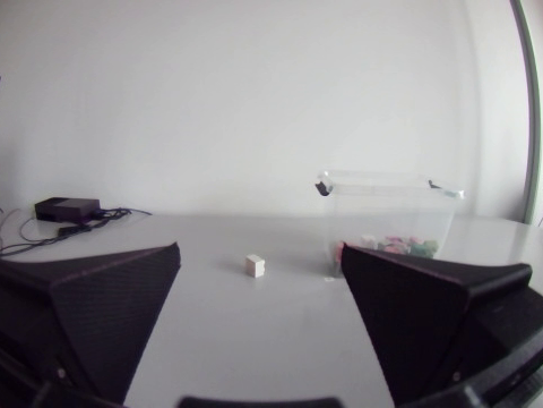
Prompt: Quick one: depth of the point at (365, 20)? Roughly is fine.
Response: ~68 cm

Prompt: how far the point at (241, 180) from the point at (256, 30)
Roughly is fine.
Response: ~49 cm

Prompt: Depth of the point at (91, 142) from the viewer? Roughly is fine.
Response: ~72 cm

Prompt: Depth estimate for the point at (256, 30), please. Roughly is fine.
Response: ~67 cm

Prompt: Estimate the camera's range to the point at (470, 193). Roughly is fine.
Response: ~87 cm

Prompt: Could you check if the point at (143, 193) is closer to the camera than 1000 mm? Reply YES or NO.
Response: YES

